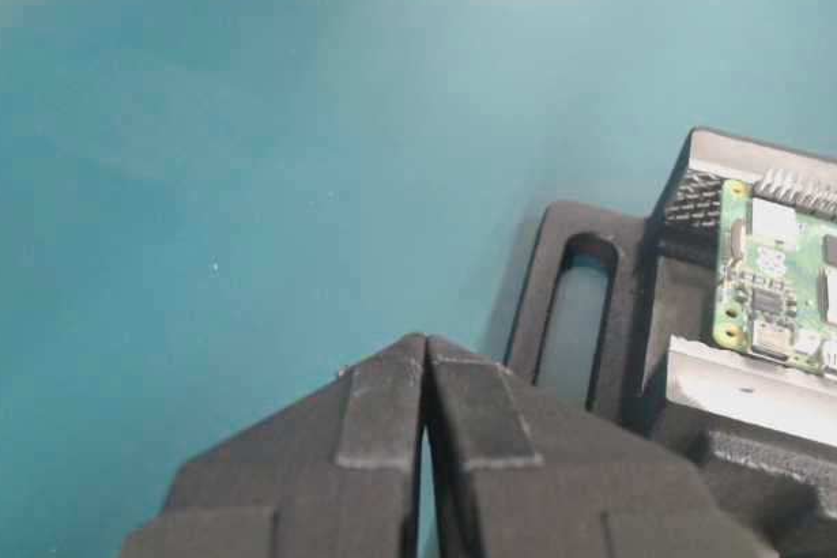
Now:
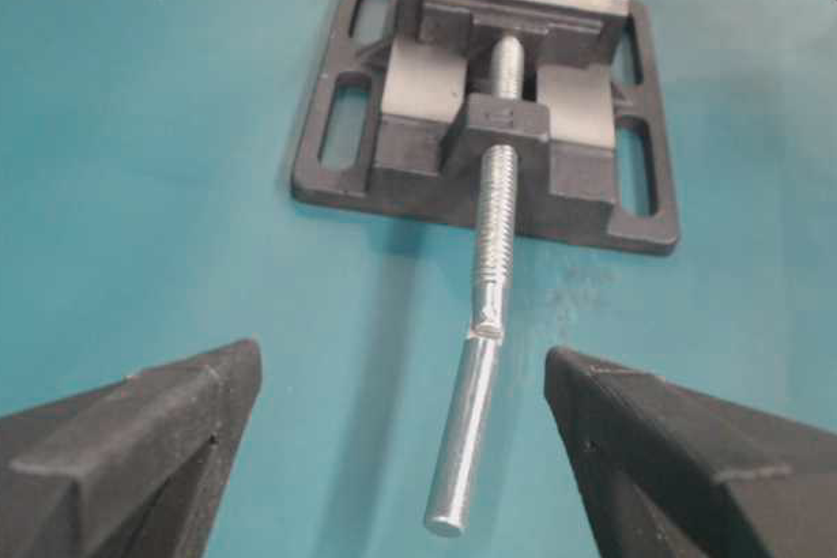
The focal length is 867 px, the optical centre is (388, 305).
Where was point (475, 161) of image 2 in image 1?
out of view
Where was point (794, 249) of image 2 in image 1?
out of view
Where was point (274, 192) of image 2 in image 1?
out of view
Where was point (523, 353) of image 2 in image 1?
out of view
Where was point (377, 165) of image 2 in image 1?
out of view
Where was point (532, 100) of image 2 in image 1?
out of view
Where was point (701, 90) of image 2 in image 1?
out of view
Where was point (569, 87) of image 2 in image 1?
out of view
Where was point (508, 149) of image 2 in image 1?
out of view
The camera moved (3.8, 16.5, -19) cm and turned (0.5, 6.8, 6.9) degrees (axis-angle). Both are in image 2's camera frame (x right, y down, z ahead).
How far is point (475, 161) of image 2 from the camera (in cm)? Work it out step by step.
Same point in image 1: out of view, so can't triangulate
Estimated depth ≈ 33.6 cm
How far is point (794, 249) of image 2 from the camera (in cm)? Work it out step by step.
Same point in image 1: out of view, so can't triangulate
Estimated depth ≈ 37.8 cm
